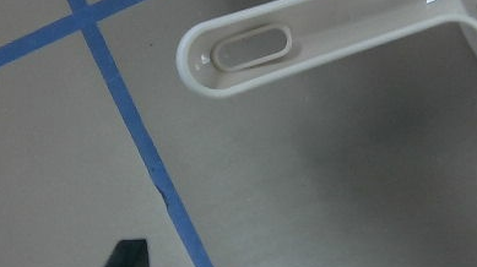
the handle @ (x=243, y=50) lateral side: left
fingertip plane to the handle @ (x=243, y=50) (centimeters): 9.6
